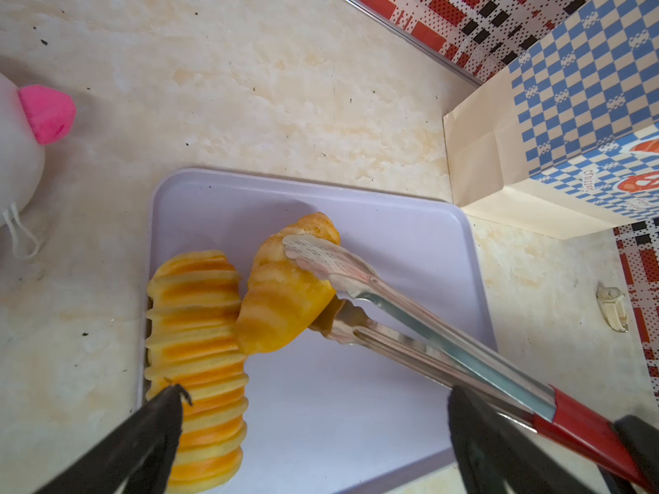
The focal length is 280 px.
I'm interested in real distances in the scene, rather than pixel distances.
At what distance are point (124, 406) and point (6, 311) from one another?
9.4 cm

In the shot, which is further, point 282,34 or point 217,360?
point 282,34

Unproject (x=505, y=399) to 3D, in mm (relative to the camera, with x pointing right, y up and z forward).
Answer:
(95, -78, 157)

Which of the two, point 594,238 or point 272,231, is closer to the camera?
point 272,231

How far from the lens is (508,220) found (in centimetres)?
43.9

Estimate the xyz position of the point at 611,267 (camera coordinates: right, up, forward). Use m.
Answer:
(0.568, -0.038, 0.593)

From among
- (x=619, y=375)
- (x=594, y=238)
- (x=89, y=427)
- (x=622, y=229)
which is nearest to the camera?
(x=89, y=427)

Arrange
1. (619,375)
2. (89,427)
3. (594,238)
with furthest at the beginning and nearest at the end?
(594,238) > (619,375) > (89,427)

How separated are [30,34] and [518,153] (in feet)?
1.579

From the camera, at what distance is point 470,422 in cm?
8.6

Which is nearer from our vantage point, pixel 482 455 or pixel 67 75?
pixel 482 455

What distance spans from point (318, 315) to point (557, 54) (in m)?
0.372

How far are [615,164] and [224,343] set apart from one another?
393mm

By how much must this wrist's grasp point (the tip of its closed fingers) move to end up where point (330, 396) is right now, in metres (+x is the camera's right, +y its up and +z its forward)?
(0.006, -0.077, 0.160)

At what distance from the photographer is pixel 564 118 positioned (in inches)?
11.81

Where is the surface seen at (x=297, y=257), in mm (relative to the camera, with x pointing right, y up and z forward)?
(-22, -7, 185)

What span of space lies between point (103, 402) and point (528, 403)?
0.860ft

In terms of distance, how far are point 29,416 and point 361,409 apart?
24.3cm

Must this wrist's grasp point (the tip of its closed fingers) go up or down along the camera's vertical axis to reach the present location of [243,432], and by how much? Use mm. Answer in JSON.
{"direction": "down", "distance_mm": 69}

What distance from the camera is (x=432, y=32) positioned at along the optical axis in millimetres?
509

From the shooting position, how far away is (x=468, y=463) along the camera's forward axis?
87mm

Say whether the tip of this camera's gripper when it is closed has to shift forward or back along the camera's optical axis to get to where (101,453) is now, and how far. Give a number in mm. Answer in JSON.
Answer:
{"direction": "back", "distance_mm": 33}

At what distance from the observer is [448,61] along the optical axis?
1.753ft

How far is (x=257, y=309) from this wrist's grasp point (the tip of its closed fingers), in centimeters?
9.8

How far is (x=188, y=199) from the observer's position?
0.773 ft

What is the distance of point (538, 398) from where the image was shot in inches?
6.18

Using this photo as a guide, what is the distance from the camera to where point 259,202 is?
0.874 ft
